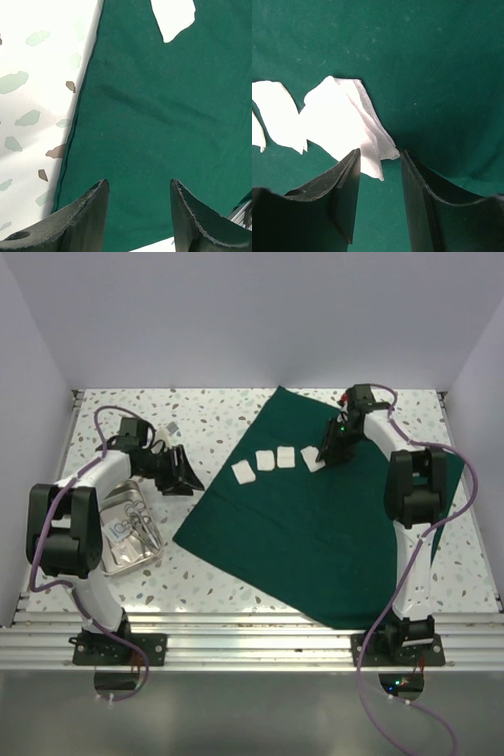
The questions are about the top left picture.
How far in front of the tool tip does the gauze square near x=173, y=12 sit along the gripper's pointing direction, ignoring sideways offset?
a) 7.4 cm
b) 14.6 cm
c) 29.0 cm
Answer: b
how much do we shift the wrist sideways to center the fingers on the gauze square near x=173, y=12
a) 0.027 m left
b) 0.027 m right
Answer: b
